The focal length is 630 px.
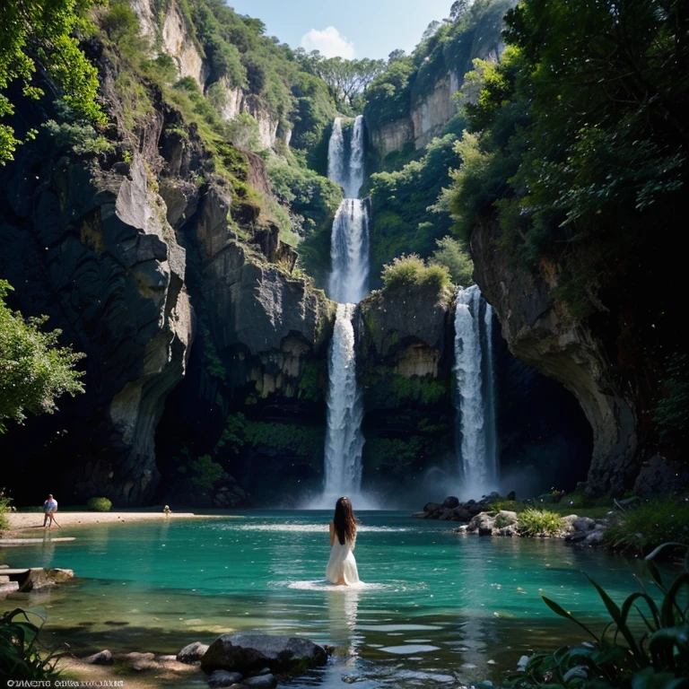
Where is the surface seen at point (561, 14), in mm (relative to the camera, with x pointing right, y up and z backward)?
(3357, 5108, -9820)

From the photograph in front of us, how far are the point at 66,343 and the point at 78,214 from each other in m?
5.72

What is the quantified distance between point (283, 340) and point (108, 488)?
1281 centimetres

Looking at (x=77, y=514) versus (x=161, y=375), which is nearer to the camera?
(x=77, y=514)

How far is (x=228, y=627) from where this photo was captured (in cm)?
648

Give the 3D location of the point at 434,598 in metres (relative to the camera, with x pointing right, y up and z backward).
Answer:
(1.19, -3.37, -8.40)

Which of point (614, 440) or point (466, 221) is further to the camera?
point (466, 221)

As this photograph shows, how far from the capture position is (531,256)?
2091 cm

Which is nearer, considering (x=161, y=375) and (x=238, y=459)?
(x=161, y=375)

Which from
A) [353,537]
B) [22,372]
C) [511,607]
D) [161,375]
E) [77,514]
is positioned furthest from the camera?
[161,375]

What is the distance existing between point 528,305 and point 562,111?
1373cm

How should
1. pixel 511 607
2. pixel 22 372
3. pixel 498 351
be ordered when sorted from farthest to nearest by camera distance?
1. pixel 498 351
2. pixel 22 372
3. pixel 511 607

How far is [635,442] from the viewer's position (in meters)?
20.5

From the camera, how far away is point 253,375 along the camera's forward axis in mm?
37656

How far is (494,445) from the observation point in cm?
3566

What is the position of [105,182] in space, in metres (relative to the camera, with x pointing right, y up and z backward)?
(-10.54, 7.14, -27.94)

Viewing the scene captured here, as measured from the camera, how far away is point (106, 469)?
2975 cm

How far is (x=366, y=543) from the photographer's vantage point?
53.4 feet

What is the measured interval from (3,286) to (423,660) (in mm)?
13139

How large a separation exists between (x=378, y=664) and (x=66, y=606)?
14.1ft

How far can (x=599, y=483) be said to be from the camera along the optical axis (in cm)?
2184

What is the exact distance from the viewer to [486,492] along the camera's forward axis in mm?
34562

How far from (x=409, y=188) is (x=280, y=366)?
2422cm
